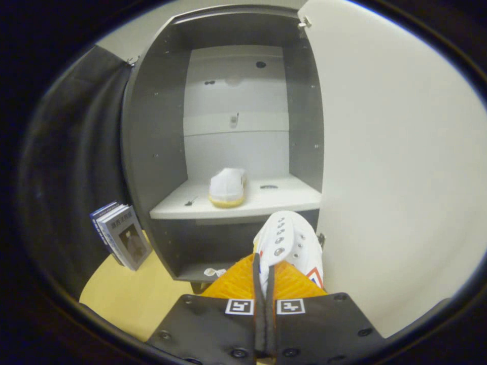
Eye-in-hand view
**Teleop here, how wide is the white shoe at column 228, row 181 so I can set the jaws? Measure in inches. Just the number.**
2.2

